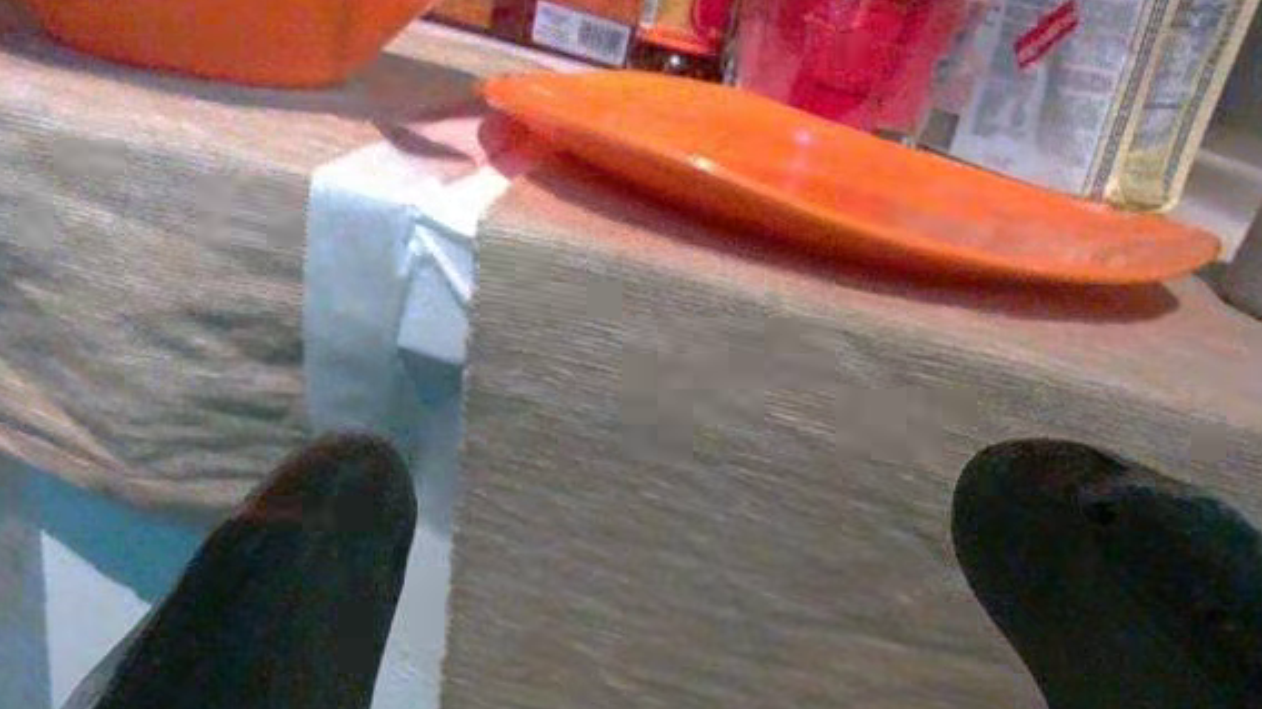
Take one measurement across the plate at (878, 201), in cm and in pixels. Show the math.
Actual size ≈ 17.2 cm
Edges: (485, 84), (1145, 282)
Size in the image = √((1145 − 485)² + (282 − 84)²) = 689 px
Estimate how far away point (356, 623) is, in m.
0.08
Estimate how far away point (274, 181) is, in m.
0.19
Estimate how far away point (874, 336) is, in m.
0.18
